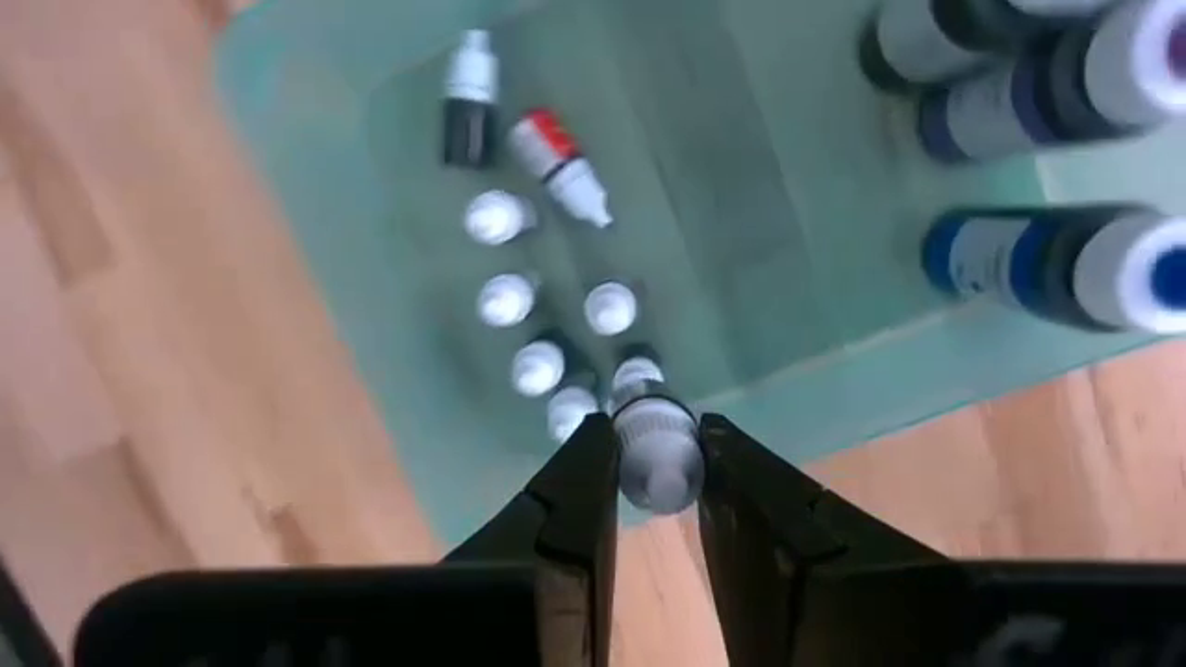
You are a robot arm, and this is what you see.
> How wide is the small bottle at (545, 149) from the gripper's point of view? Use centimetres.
Best guess: 1.7 cm.
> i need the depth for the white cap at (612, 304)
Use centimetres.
It's about 21.0 cm away.
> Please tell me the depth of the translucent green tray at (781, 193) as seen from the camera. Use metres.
About 0.231 m.
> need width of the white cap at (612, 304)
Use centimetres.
My estimate is 1.8 cm.
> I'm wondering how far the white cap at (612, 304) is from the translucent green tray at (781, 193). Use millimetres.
roughly 82 mm
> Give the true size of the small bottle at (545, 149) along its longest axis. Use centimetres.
close to 4.8 cm
